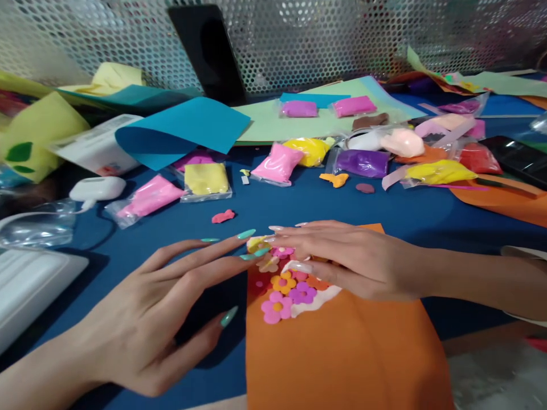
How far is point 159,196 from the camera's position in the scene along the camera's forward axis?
0.251 m

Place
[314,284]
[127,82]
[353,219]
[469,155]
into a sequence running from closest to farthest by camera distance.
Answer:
[314,284], [353,219], [469,155], [127,82]

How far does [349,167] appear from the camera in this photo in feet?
0.782

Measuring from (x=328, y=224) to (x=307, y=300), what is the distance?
9.0 cm

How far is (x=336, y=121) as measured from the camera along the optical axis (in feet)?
1.035

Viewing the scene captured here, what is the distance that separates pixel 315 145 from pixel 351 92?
0.256 metres

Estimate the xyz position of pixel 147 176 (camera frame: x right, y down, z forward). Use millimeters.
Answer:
(-186, -58, 302)

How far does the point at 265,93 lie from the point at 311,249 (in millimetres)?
480

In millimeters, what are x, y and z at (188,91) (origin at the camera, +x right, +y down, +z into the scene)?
(-144, -263, 341)

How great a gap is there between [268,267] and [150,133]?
0.256 m

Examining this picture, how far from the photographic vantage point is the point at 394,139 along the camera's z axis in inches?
8.95

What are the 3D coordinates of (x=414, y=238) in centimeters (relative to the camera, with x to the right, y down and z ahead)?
(15.0, 4.7, 17.3)

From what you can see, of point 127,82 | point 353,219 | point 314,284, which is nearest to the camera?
point 314,284

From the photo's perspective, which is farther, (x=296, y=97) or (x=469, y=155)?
(x=296, y=97)

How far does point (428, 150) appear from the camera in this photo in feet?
0.740

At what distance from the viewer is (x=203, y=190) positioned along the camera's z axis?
0.247m

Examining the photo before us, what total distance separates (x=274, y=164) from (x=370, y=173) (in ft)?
0.426

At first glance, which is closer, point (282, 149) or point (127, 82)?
point (282, 149)

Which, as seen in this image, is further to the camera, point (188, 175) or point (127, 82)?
point (127, 82)

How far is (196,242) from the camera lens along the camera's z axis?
0.165 m

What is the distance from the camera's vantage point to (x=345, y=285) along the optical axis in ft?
0.402

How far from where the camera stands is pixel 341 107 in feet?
1.025

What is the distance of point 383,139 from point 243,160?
0.679 ft
